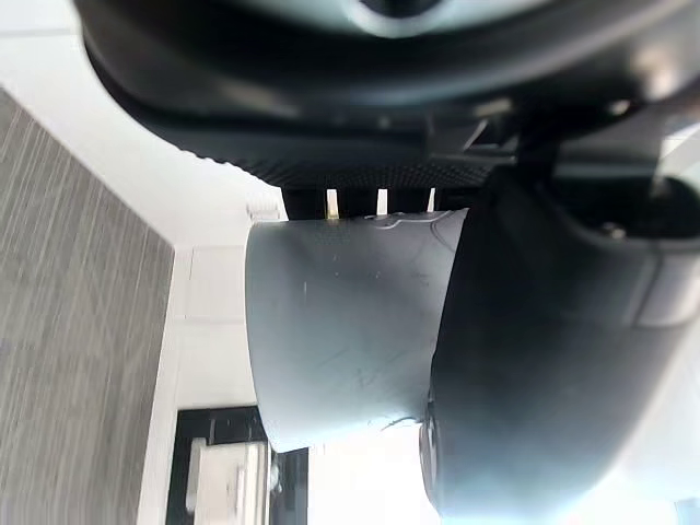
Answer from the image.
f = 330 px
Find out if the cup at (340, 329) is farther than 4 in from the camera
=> No
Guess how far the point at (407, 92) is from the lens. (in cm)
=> Roughly 4.4 cm
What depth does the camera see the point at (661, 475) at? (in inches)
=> Roughly 4.5 in
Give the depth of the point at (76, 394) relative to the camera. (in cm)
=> Roughly 101.7 cm
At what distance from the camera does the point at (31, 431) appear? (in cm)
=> Roughly 88.4 cm
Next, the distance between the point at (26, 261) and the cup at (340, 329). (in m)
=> Roughly 1.243 m
